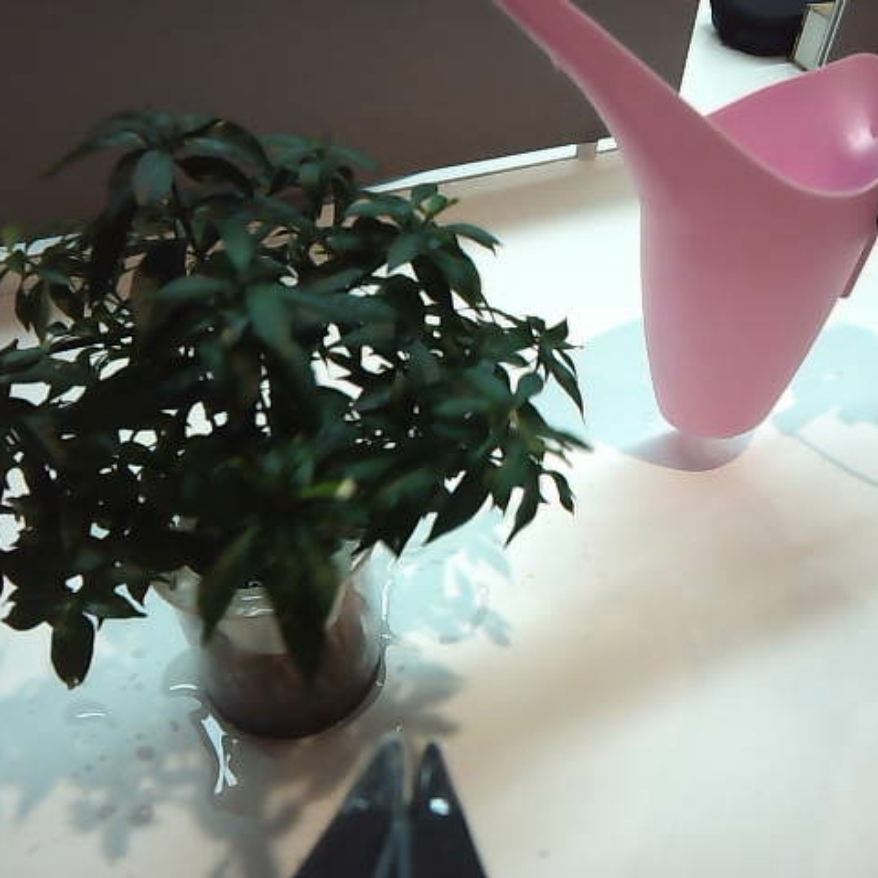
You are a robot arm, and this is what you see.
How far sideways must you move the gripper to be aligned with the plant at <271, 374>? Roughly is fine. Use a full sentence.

Measured left/right from the fingertips, the plant at <271, 374> sits 5 centimeters to the left.

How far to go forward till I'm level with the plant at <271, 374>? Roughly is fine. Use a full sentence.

In the pointing direction, the distance still to close between the jaws and the plant at <271, 374> is 14 centimeters.

